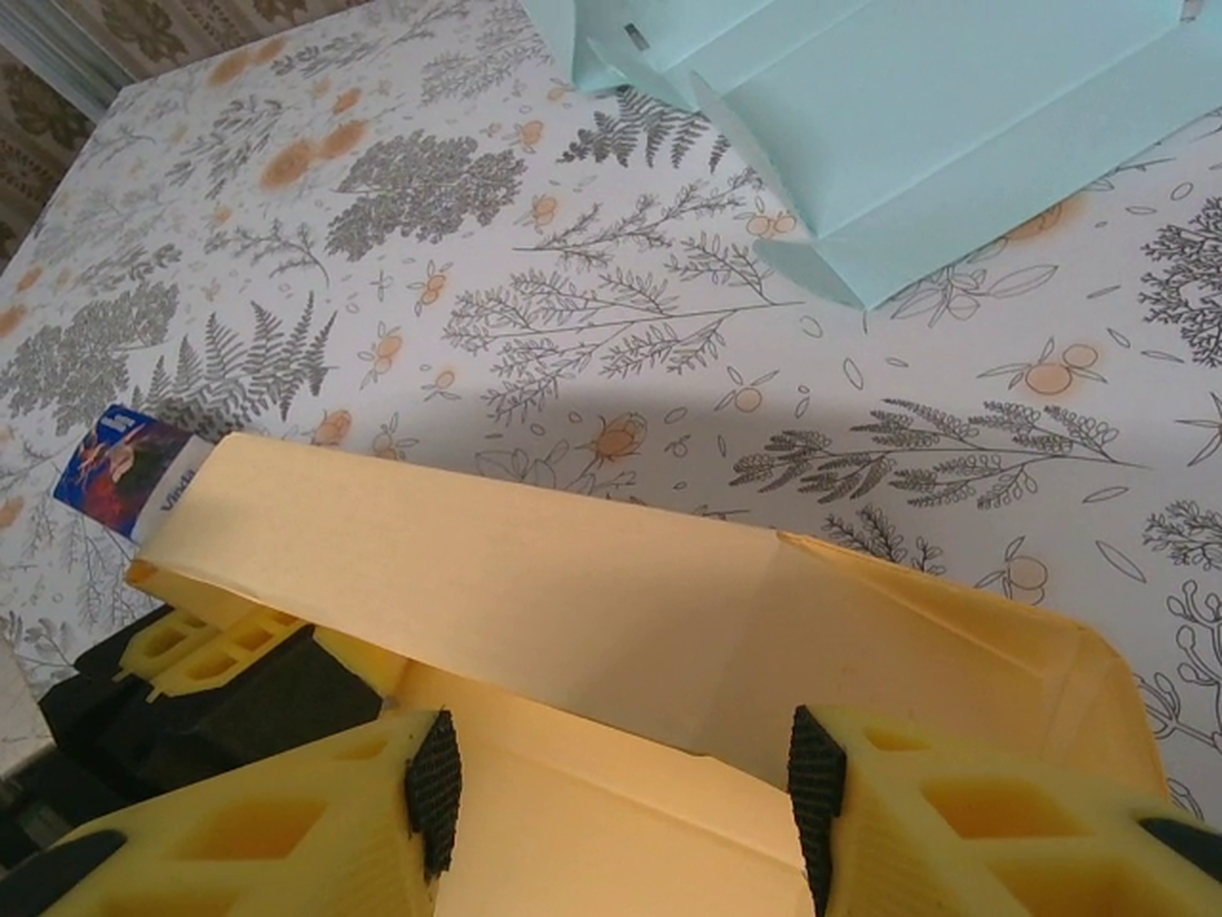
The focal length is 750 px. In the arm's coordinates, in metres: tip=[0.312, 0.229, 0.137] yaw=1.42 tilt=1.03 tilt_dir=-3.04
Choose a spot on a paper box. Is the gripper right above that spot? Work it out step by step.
Paper box: at (680, 631)
Where the gripper would land: (667, 759)
Gap right in the image ~ 0.002 m
Gap up in the image ~ 0.020 m
Image right, in the arm's axes = (cos(yaw), sin(yaw)) = (cos(1.42), sin(1.42)) = (0.150, 0.989)
Image up, in the arm's axes = (-sin(yaw), cos(yaw)) = (-0.989, 0.150)
Move = gap right * image right + gap up * image up = 0.002 * (0.150, 0.989) + 0.020 * (-0.989, 0.150) = (-0.019, 0.005) m
Target = tip + move = (0.312, 0.229) + (-0.019, 0.005) = (0.293, 0.234) m
Distance to move = sqrt((-0.019)**2 + 0.005**2) = 0.01965 m
Lined up (within 0.02 m)? 0.01965 < 0.02, so yes
